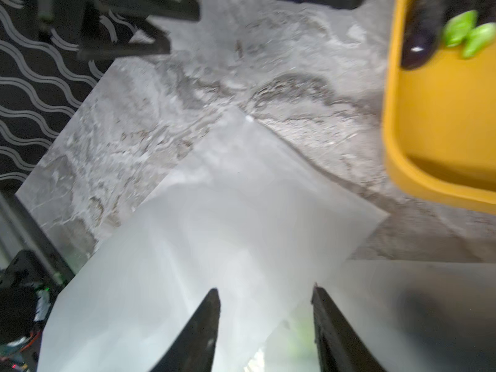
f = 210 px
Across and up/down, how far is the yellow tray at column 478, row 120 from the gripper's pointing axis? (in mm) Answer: The alignment correction needed for the yellow tray at column 478, row 120 in the gripper's own frame is 227 mm to the right and 43 mm up.
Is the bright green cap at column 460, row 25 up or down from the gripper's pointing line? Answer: In the tool frame, pointing straight at the bright green cap at column 460, row 25 requires the gripper to move up.
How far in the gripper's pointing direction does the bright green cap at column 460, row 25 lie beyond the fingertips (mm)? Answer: Ignoring sideways offset, the bright green cap at column 460, row 25 is ahead of the fingertips along the gripper's pointing direction by 214 mm.
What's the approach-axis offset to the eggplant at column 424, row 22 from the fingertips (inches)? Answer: Ignoring sideways offset, the eggplant at column 424, row 22 is ahead of the fingertips along the gripper's pointing direction by 8.7 in.
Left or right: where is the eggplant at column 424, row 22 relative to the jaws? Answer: With the gripper as reference, the eggplant at column 424, row 22 sits to the right.
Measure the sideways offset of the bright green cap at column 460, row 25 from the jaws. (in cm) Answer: In the left-right direction, the bright green cap at column 460, row 25 is displaced from the claw by 20.8 cm to the right.
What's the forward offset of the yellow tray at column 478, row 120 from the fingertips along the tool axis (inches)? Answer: The gripper's remaining advance to be level with the yellow tray at column 478, row 120 is 6.6 in.
